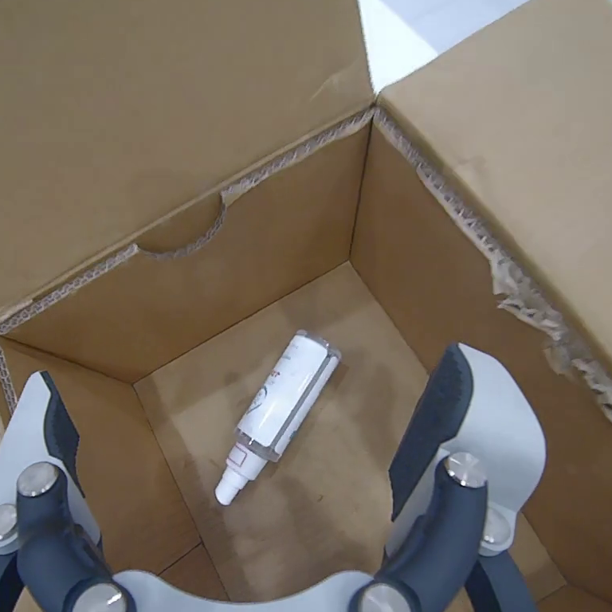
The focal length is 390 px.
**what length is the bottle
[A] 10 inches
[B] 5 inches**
[B]

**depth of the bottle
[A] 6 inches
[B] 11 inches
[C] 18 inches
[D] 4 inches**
[B]

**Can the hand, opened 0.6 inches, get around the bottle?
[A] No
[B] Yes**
[A]

